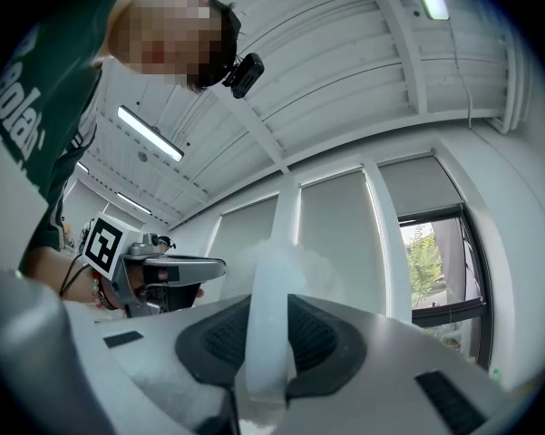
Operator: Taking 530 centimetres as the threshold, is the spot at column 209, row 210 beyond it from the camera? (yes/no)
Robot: No.
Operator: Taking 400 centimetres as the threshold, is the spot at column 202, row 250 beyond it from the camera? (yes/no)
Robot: No.
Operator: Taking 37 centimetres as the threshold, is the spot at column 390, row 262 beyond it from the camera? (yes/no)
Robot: Yes.
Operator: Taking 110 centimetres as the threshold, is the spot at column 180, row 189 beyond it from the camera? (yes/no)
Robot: Yes.
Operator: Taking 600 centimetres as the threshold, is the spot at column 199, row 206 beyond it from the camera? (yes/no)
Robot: No.
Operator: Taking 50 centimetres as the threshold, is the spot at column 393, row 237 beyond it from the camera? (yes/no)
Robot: Yes.
